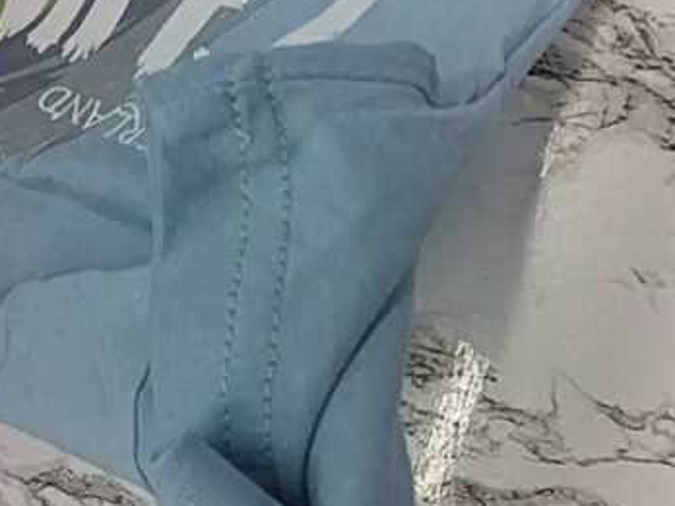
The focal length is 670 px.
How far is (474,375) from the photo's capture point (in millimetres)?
248

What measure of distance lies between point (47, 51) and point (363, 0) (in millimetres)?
168

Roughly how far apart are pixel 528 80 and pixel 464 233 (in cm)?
6.2

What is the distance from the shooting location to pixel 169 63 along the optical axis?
0.28m

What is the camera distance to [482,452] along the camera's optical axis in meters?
0.25

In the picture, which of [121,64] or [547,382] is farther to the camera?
[121,64]

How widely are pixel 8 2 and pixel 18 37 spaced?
0.083 feet

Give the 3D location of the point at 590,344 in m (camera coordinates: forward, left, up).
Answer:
(0.233, -0.093, -0.034)

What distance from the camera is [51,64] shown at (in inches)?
12.10

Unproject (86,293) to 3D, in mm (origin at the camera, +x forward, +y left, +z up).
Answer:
(280, 110, -18)

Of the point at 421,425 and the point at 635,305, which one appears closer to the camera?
the point at 635,305

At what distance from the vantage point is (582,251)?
0.23 metres

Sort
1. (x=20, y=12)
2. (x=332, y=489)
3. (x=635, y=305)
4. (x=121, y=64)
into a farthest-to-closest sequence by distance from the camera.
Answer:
(x=20, y=12), (x=121, y=64), (x=635, y=305), (x=332, y=489)

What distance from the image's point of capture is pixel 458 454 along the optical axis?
25.1 cm

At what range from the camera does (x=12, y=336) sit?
0.979 feet

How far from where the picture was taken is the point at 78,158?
29.4 centimetres

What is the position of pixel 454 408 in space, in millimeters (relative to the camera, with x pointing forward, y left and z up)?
(251, -45, -60)

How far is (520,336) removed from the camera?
24.1cm

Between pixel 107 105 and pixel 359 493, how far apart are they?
9.76 inches

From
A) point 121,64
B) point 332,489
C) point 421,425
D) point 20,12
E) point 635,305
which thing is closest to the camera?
point 332,489

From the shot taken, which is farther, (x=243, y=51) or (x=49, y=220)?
(x=49, y=220)

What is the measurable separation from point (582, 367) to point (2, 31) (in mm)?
329
